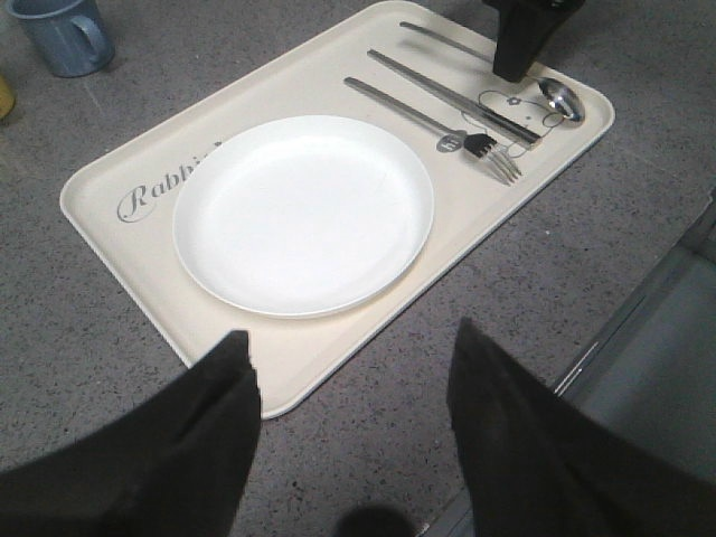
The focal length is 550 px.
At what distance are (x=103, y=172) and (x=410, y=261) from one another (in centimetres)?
26.0

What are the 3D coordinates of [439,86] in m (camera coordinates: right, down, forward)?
(0.070, -0.137, 0.480)

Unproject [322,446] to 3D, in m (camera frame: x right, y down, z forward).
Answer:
(-0.020, 0.112, 0.302)

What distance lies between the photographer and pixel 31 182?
1.468ft

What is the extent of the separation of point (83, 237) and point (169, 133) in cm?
11.4

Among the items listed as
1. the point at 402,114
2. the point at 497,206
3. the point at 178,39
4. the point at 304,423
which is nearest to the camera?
the point at 304,423

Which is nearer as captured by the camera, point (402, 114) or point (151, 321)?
point (151, 321)

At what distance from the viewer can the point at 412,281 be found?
1.191ft

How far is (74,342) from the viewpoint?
1.161ft

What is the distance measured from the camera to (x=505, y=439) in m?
0.091

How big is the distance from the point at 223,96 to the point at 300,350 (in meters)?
0.259

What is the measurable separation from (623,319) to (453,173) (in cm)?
15.5

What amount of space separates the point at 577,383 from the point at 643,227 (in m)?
0.122

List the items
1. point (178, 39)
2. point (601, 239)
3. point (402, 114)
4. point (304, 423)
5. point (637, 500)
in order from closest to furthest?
point (637, 500)
point (304, 423)
point (601, 239)
point (402, 114)
point (178, 39)

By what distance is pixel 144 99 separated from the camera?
0.505 meters

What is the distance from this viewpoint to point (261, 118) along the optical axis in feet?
1.556

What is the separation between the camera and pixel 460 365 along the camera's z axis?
0.384 ft

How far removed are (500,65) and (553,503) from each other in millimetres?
416

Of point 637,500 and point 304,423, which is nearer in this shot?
point 637,500

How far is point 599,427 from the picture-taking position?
0.080 m

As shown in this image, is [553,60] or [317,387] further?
[553,60]

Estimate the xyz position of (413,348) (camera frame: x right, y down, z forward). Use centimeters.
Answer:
(3.3, 6.4, 33.4)

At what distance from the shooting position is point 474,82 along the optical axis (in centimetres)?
48.1
